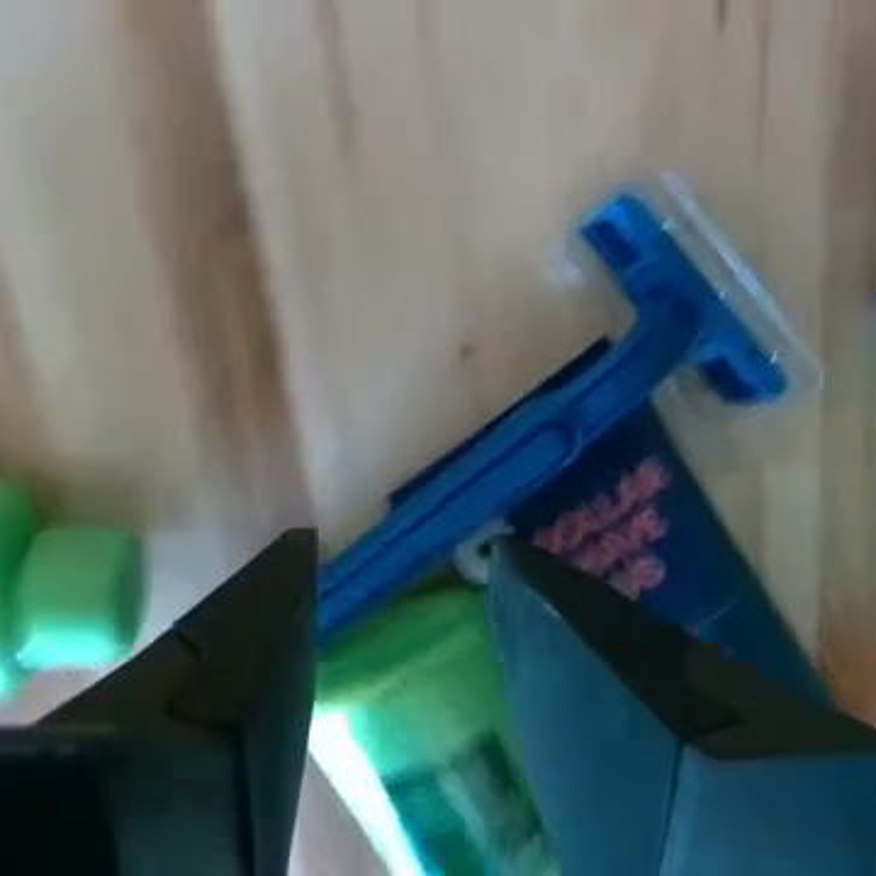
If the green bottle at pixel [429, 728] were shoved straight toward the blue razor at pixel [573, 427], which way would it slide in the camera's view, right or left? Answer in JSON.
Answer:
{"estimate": "right"}
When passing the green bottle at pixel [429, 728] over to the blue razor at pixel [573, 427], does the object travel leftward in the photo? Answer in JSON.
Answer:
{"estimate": "no"}
